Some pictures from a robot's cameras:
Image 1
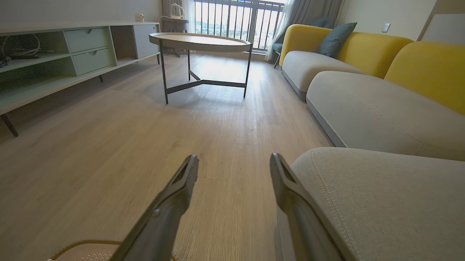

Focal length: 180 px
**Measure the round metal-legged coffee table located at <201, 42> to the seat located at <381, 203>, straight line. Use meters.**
About 1.28 m, straight-line.

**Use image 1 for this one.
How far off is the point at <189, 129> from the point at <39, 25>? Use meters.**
Straight line: 1.25 m.

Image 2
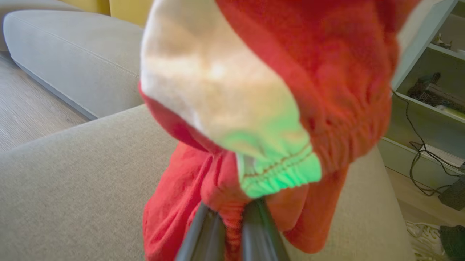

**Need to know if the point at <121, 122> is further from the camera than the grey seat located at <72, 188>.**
Yep.

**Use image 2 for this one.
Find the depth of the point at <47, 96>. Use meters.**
It's about 0.80 m away.

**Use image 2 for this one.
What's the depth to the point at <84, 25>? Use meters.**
Looks like 0.65 m.

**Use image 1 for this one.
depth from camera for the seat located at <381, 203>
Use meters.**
0.28 m, roughly.

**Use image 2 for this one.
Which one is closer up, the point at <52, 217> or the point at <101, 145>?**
The point at <52, 217> is closest.

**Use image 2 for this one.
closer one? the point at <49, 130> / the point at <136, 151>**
The point at <136, 151> is nearer the lens.

